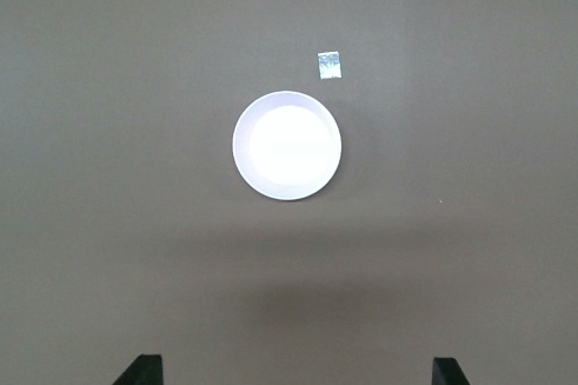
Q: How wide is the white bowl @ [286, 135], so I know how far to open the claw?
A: Close to 12.3 centimeters.
